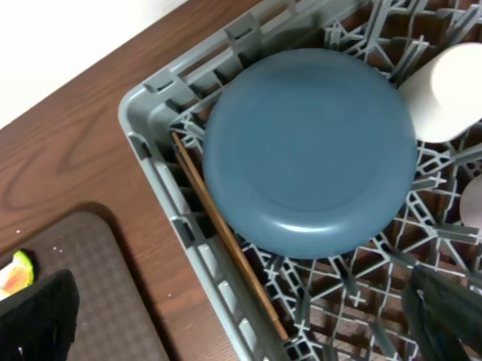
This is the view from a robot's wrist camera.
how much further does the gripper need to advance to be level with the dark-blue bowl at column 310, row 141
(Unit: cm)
18.8 centimeters

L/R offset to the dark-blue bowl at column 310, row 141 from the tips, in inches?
Right: 2.4 inches

